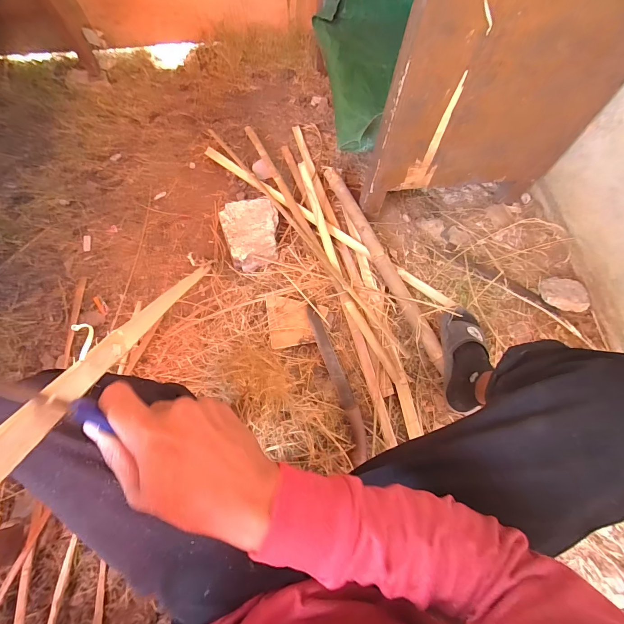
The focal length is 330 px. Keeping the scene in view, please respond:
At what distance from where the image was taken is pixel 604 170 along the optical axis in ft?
2.750

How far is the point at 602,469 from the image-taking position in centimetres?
29.4

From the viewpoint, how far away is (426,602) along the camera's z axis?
0.248 m

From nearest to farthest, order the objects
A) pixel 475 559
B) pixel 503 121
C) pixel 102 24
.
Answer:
pixel 475 559
pixel 503 121
pixel 102 24

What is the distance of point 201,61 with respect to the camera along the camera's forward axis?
1332 mm

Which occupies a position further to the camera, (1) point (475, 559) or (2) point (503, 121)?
(2) point (503, 121)

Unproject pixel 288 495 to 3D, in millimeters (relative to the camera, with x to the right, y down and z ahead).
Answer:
(-16, 126, 225)

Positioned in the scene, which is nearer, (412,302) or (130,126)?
(412,302)

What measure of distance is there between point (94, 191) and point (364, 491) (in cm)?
123.9

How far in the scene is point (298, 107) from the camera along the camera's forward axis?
1241mm

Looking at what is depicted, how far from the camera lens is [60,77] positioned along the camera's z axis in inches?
49.52

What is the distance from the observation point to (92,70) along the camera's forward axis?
1247 mm

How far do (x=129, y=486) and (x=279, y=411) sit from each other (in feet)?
1.839

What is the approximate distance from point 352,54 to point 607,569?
1459mm

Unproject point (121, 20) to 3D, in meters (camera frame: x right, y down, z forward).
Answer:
(-0.769, -1.175, 1.321)

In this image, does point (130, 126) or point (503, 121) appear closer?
point (503, 121)

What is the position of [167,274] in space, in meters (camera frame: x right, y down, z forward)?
(-0.427, -0.112, 0.972)

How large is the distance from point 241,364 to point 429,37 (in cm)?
74.2

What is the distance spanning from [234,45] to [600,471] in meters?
1.676

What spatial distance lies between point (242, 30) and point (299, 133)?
0.562 m

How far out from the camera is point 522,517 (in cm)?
33.3

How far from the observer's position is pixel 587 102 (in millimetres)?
813

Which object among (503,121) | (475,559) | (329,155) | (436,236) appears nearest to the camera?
(475,559)
